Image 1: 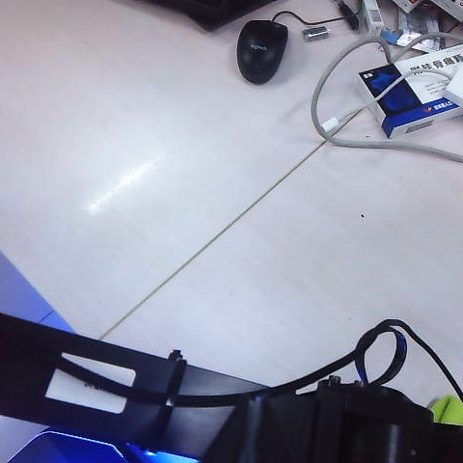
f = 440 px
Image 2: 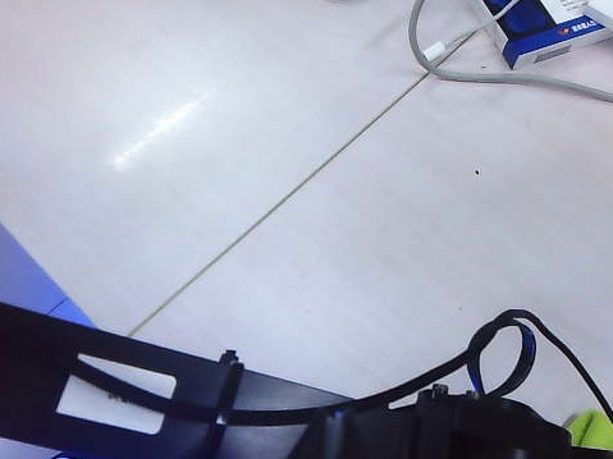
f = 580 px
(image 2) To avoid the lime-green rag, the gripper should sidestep left.
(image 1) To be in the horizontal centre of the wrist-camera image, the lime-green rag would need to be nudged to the left.
